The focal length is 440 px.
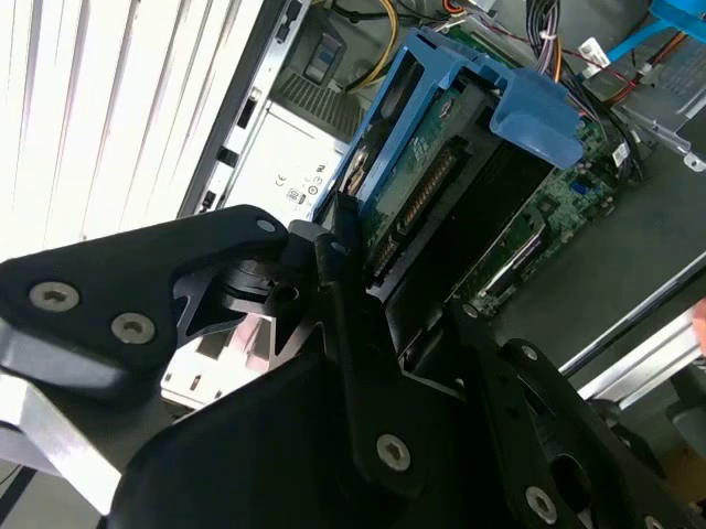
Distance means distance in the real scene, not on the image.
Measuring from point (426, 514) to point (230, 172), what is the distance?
264 millimetres

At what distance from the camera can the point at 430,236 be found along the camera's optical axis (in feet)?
0.400

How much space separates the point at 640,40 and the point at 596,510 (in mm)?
358

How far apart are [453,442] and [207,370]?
0.629 meters

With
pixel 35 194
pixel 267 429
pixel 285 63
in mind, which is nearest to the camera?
pixel 267 429

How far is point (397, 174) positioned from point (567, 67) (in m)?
0.280

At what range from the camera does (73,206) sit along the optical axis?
506mm

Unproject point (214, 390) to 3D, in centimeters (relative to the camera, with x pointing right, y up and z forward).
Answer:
(-21.1, -19.8, 67.4)

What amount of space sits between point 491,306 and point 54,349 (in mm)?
518

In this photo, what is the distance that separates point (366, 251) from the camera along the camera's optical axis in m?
0.129

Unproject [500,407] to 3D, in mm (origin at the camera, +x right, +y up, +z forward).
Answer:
(29, -28, 83)

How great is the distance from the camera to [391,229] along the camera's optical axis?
123mm

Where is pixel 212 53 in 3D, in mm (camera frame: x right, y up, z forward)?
(-130, 197, 408)

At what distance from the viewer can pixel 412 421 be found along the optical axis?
0.071 meters

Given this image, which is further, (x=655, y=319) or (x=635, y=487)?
(x=655, y=319)

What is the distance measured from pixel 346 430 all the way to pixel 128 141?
483 millimetres

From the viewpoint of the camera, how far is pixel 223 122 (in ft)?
0.885

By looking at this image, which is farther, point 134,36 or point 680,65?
point 134,36

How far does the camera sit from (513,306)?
1.666 ft

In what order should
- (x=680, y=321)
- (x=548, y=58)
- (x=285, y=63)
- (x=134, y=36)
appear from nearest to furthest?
(x=285, y=63), (x=548, y=58), (x=134, y=36), (x=680, y=321)

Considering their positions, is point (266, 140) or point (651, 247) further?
point (651, 247)

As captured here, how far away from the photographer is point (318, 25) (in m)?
0.248

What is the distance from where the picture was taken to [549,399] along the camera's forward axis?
0.340 ft
